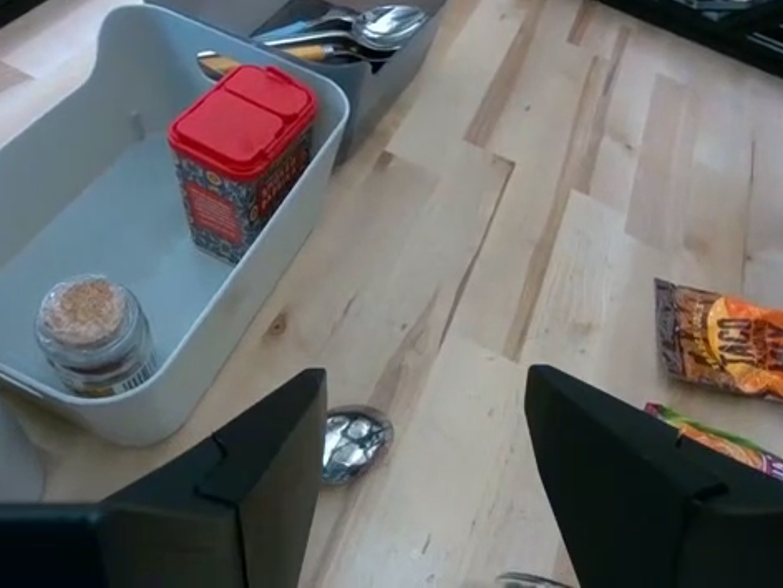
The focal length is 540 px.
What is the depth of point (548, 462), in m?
0.095
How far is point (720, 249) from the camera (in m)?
0.381
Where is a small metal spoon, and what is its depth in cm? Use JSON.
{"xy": [349, 442], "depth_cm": 25.5}
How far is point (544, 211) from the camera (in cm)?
36.8
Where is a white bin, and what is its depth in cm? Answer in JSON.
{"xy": [93, 188], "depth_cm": 30.6}
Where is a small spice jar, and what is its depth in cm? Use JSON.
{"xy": [93, 329], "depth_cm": 20.1}
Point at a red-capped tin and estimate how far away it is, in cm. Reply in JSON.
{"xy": [239, 156], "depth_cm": 23.1}
